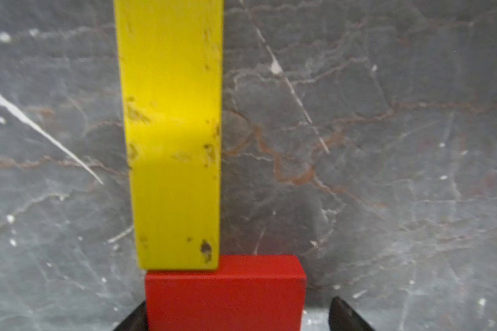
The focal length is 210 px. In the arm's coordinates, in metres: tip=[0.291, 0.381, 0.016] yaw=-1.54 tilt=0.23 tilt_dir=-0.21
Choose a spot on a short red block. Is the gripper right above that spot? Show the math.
Short red block: at (224, 299)
Where the gripper would land: (250, 308)
Offset right in the picture ≈ -0.010 m
Offset up in the picture ≈ 0.017 m
Picture right, in the arm's axes = (cos(yaw), sin(yaw)) = (cos(-1.54), sin(-1.54)) = (0.031, -1.000)
Picture up, in the arm's axes = (-sin(yaw), cos(yaw)) = (1.000, 0.031)
Move = offset right * picture right + offset up * picture up = -0.010 * (0.031, -1.000) + 0.017 * (1.000, 0.031) = (0.017, 0.011) m
New position = tip + move = (0.291, 0.381) + (0.017, 0.011) = (0.308, 0.392) m
Distance to move = sqrt(0.017^2 + 0.011^2) = 0.02025 m
Lined up (within 0.02 m)? 0.02025 >= 0.02, so no
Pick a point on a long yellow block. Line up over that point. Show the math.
Long yellow block: at (172, 130)
Where the gripper would land: (250, 308)
Offset right in the picture ≈ -0.024 m
Offset up in the picture ≈ 0.072 m
Picture right, in the arm's axes = (cos(yaw), sin(yaw)) = (cos(-1.54), sin(-1.54)) = (0.031, -1.000)
Picture up, in the arm's axes = (-sin(yaw), cos(yaw)) = (1.000, 0.031)
Move = offset right * picture right + offset up * picture up = -0.024 * (0.031, -1.000) + 0.072 * (1.000, 0.031) = (0.071, 0.026) m
New position = tip + move = (0.291, 0.381) + (0.071, 0.026) = (0.362, 0.407) m
Distance to move = sqrt(0.071^2 + 0.026^2) = 0.076 m
Lined up to begin with (within 0.02 m)? 0.076 >= 0.02, so no
